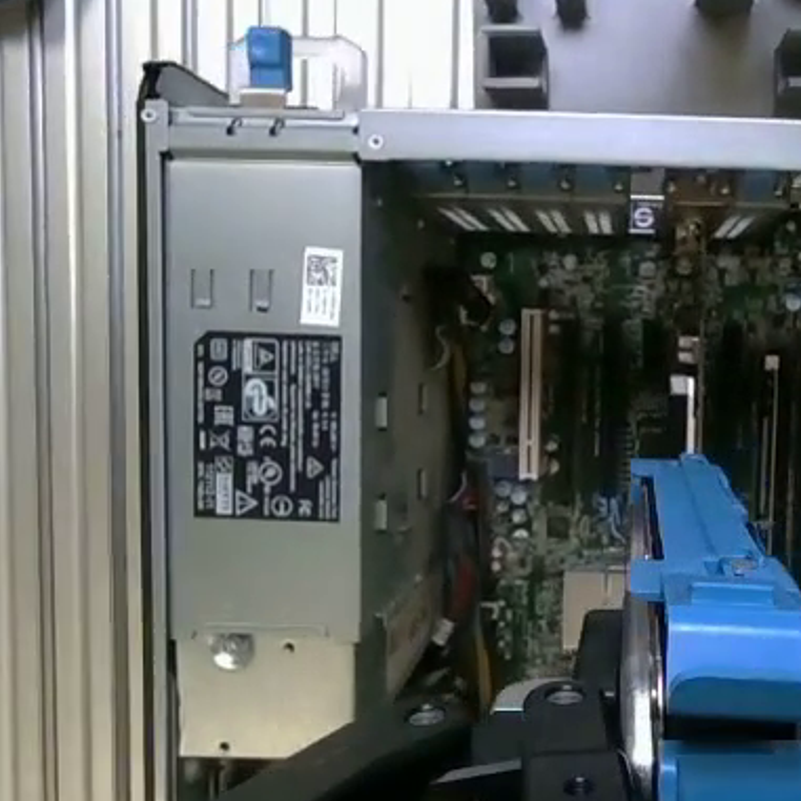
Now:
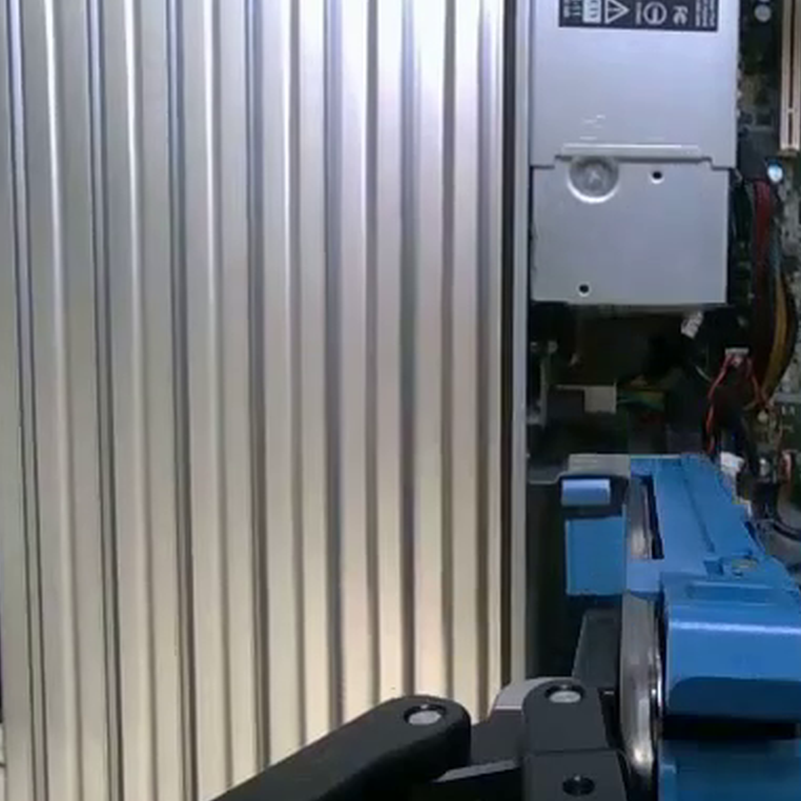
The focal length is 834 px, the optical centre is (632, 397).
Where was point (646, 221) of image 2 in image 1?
[280, 688]
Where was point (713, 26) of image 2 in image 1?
[335, 517]
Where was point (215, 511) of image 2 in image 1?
[8, 781]
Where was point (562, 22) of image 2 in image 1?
[196, 513]
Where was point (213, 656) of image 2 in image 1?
out of view
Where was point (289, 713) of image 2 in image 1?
out of view
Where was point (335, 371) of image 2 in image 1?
[122, 652]
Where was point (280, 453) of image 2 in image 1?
[71, 728]
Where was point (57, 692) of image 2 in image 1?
out of view
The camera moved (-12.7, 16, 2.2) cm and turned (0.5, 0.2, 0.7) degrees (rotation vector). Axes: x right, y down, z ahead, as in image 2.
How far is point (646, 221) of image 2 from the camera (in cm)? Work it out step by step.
In image 1: (280, 688)
Lens distortion: small
With the camera's turn undone = (280, 688) rotated by (-0.5, -0.2, -0.7) degrees = (279, 701)
Parallax in y = 701 - 221 = 480 px
Pixels from centre = 701 - 397 = 304 px
Depth = (focal length * move down - pixels from centre * move ahead) / parallax = (834 * 16 - 304 * 2.2) / 480 = (13344 - 668.8) / 480 = 12675.2 / 480 = 26.4 cm
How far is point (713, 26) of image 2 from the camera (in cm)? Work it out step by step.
In image 1: (335, 517)
Lens distortion: small
With the camera's turn undone = (335, 517) rotated by (-0.5, -0.2, -0.7) degrees = (333, 528)
Parallax in y = 528 - 26 = 502 px
Pixels from centre = 528 - 397 = 131 px
Depth = (focal length * move down - pixels from centre * move ahead) / parallax = (834 * 16 - 131 * 2.2) / 502 = (13344 - 288.2) / 502 = 13055.8 / 502 = 26.0 cm
